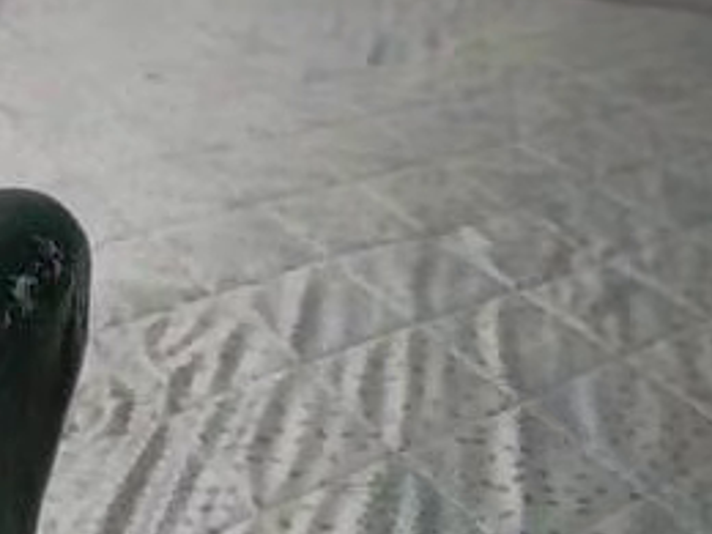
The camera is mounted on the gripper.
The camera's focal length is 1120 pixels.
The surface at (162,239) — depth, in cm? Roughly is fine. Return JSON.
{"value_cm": 83}

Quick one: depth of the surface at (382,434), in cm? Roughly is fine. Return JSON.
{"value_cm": 67}

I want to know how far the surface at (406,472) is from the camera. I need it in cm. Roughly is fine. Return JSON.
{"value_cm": 64}

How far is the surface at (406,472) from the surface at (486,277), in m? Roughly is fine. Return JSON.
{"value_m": 0.22}

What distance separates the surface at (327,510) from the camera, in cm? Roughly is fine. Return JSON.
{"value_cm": 61}

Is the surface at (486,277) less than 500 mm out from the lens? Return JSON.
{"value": false}

